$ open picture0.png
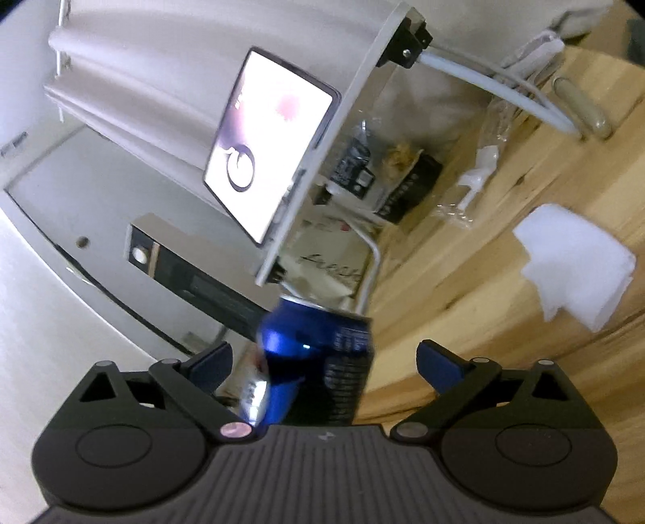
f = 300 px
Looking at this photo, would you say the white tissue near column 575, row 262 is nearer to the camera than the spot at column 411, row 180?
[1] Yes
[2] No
[1] Yes

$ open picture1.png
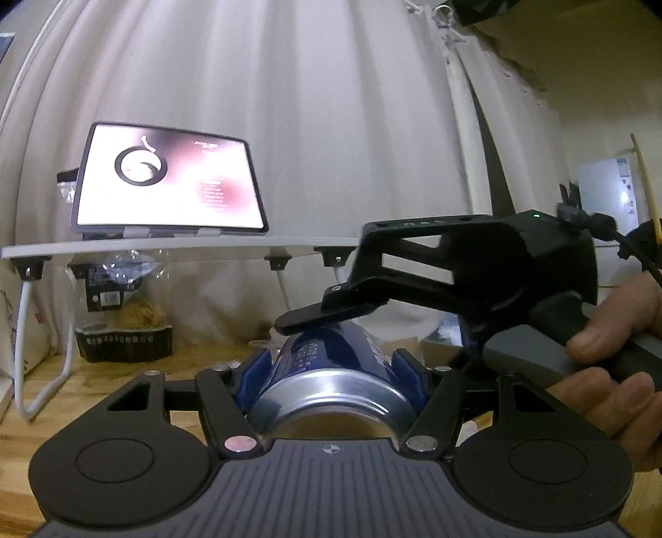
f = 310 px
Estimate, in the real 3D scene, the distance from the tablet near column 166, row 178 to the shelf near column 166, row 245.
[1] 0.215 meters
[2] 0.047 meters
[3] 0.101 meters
[3] 0.101 meters

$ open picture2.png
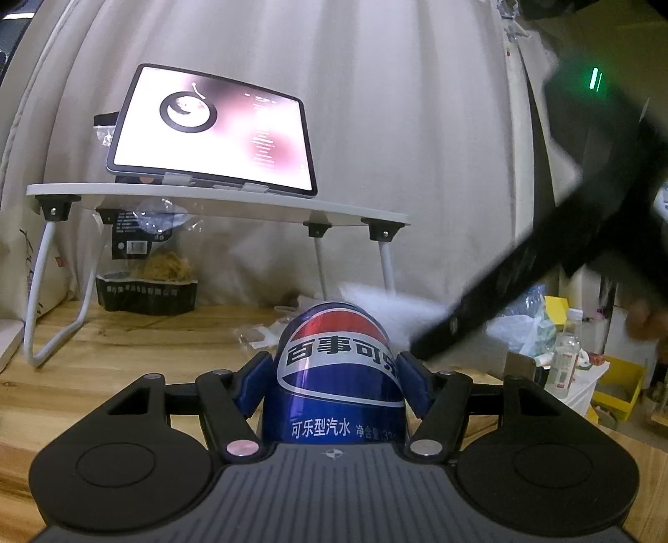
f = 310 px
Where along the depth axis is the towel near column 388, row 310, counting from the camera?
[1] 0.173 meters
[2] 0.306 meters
[1] 0.173 meters

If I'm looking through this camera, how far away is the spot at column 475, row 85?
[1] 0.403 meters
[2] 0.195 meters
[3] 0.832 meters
[3] 0.832 meters

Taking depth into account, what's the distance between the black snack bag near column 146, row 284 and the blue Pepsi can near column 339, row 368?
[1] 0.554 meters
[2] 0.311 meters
[1] 0.554 meters

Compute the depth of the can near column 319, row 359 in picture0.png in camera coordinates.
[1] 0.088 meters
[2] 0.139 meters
[2] 0.139 meters

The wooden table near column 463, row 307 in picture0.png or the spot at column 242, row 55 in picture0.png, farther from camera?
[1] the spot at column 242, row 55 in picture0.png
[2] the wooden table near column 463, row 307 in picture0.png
[1] the spot at column 242, row 55 in picture0.png

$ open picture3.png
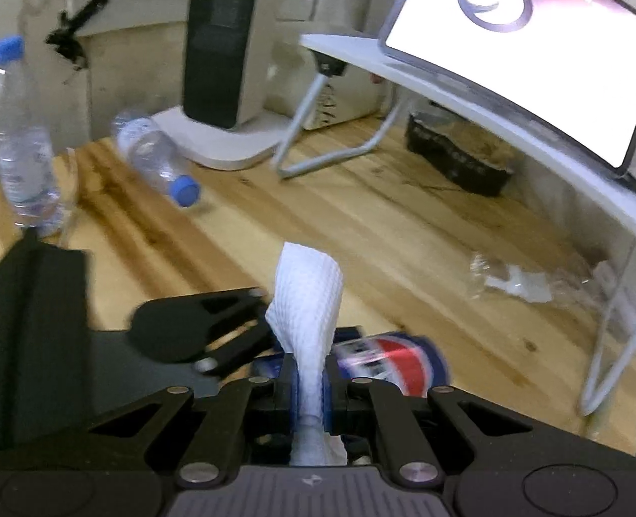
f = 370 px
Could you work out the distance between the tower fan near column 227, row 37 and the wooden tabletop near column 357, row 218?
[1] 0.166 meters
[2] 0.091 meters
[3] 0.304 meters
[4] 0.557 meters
[3] 0.304 meters

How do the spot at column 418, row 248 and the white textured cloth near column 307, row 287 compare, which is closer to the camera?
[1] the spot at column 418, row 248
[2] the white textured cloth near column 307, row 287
[2] the white textured cloth near column 307, row 287

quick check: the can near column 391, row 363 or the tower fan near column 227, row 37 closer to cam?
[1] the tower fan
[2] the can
[2] the can

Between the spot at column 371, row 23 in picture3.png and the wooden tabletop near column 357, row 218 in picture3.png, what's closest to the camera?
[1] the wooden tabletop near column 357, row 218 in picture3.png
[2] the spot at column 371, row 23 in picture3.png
[1] the wooden tabletop near column 357, row 218 in picture3.png

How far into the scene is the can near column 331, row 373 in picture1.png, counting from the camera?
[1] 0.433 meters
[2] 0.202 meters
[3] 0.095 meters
[3] 0.095 meters

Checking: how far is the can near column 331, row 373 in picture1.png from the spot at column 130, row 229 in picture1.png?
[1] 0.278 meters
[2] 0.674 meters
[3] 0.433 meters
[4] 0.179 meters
[1] 0.278 meters

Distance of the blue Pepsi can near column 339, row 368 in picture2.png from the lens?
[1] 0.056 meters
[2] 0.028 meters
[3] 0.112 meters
[3] 0.112 meters

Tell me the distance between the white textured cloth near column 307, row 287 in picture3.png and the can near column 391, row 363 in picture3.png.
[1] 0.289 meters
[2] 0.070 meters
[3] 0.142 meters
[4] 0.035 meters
[2] 0.070 meters

